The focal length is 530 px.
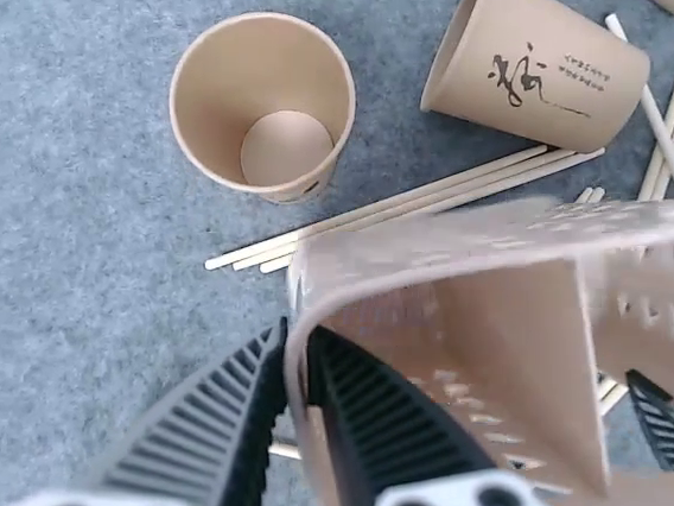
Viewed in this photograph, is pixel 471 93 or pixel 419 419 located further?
pixel 471 93

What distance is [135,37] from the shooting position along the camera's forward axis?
12.81 inches

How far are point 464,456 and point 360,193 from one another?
0.758 ft

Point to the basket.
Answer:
(466, 323)

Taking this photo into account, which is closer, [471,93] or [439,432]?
[439,432]

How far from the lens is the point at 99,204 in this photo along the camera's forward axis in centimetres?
31.6

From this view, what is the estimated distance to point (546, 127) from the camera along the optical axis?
253mm

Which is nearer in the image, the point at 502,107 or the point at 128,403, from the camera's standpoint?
the point at 502,107

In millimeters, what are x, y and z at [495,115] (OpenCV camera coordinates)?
(76, -66, 258)

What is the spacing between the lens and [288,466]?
0.957ft

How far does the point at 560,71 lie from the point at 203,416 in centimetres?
21.6

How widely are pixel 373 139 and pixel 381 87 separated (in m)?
0.031

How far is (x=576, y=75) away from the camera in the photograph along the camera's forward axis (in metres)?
0.236

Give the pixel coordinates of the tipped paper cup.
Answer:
(536, 65)

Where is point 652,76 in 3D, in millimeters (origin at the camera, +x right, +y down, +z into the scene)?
(172, -96, 293)

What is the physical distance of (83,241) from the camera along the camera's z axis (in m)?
0.315

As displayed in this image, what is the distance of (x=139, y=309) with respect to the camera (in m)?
0.308

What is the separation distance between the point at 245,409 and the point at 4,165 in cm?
30.4

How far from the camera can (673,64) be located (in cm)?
29.3
